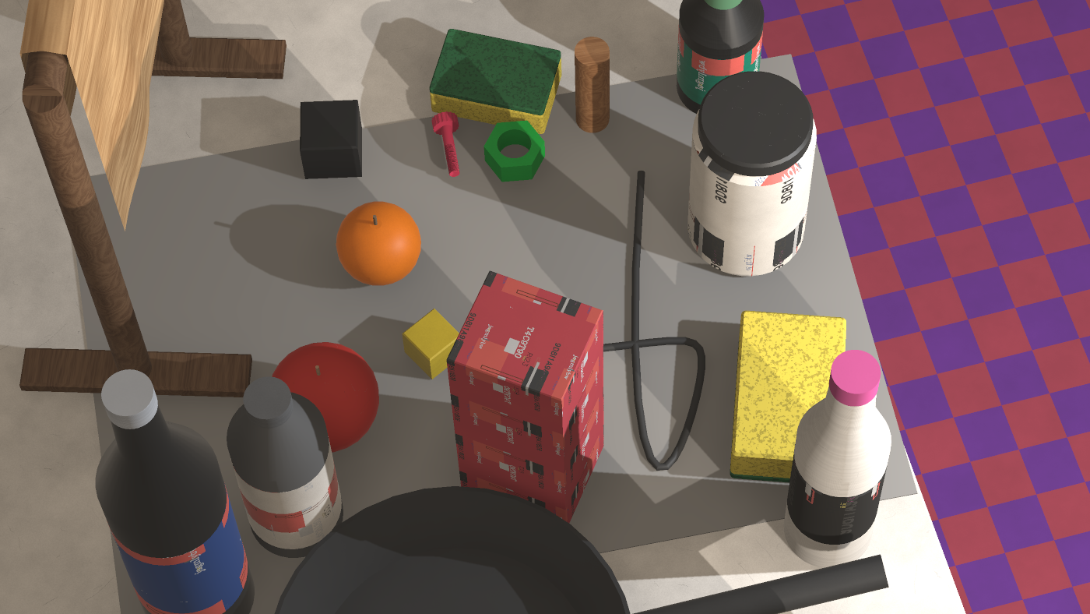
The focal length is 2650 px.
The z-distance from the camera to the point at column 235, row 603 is 1.74 m.
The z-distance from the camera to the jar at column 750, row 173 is 1.77 m.
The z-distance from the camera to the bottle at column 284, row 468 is 1.68 m.
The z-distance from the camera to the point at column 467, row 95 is 1.94 m.
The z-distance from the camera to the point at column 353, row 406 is 1.79 m.
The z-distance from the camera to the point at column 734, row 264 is 1.88 m.
